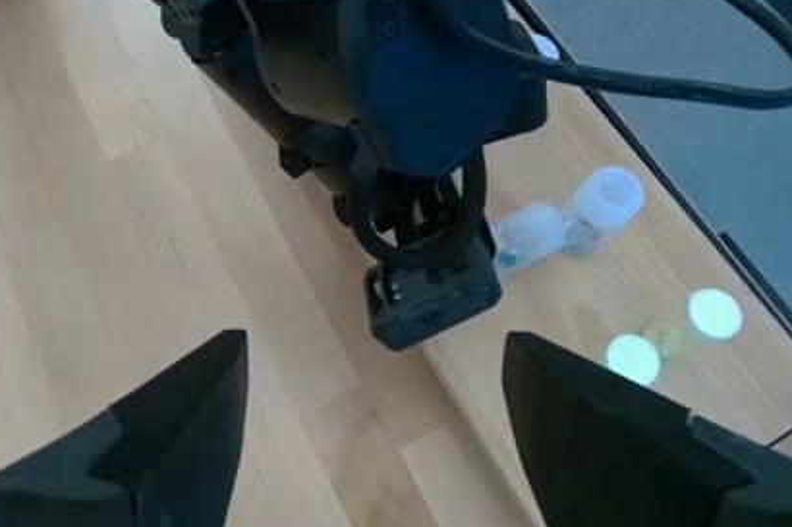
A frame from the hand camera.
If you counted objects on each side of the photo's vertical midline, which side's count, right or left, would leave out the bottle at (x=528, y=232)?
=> Left
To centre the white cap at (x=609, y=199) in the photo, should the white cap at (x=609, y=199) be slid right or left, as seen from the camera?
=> Left
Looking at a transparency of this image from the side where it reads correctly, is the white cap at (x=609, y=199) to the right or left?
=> Right
